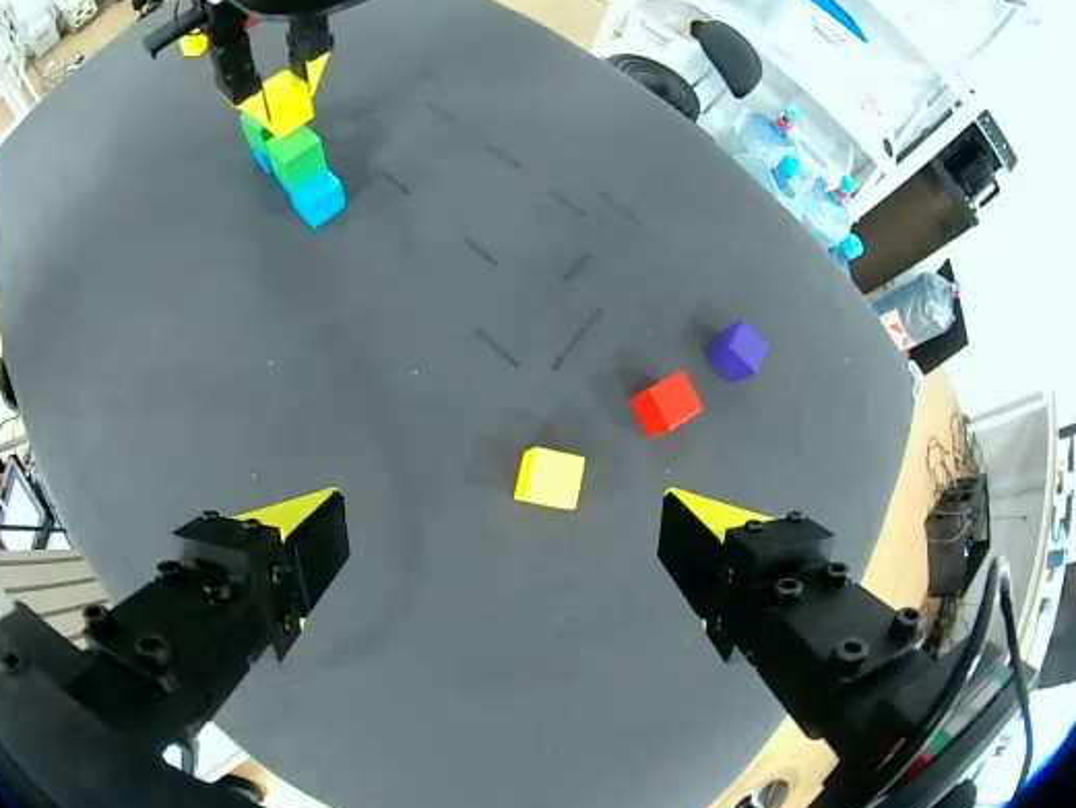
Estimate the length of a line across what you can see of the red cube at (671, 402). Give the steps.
Physical span: about 4.0 cm
Opposite edges: (639, 419), (695, 391)
Span in pixels = sqrt((695 - 639)^2 + (419 - 391)^2) = 63 px
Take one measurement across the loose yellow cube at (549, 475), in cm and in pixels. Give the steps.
Physical span: about 3.4 cm
Opposite edges: (544, 507), (555, 448)
Span in pixels = sqrt((555 - 544)^2 + (507 - 448)^2) = 60 px
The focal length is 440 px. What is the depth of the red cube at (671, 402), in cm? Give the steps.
Depth = focal length * physical span / span in pixels = 440 * 4.0 / 63 = 27.9 cm
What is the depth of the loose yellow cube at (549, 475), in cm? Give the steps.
Depth = focal length * physical span / span in pixels = 440 * 3.4 / 60 = 24.9 cm
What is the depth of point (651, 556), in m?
0.26
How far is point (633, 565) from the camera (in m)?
0.25
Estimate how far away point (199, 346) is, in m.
0.24
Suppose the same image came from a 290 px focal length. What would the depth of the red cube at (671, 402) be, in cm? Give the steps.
Depth = focal length * physical span / span in pixels = 290 * 4.0 / 63 = 18.4 cm
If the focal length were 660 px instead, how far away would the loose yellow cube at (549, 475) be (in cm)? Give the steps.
Depth = focal length * physical span / span in pixels = 660 * 3.4 / 60 = 37.4 cm
